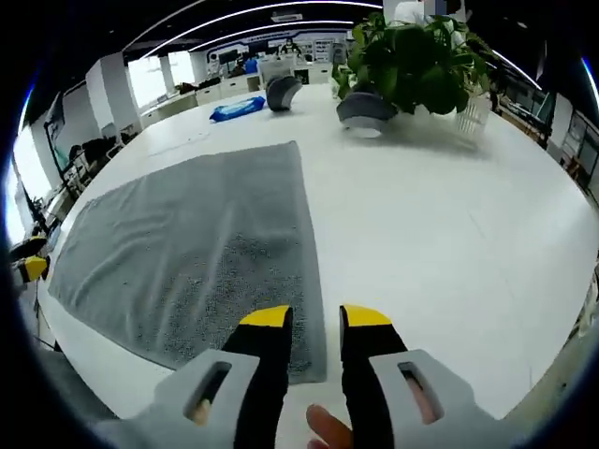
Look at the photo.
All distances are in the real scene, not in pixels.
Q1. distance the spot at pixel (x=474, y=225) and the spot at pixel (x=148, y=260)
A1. 39.5 cm

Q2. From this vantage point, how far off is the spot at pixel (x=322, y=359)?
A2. 11.2 cm

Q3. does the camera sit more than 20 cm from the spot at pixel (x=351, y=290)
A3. nope

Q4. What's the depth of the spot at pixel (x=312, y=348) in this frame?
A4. 11.9 cm

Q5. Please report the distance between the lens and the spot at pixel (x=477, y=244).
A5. 16.1 cm

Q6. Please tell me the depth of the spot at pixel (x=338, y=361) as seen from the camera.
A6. 11.1 cm

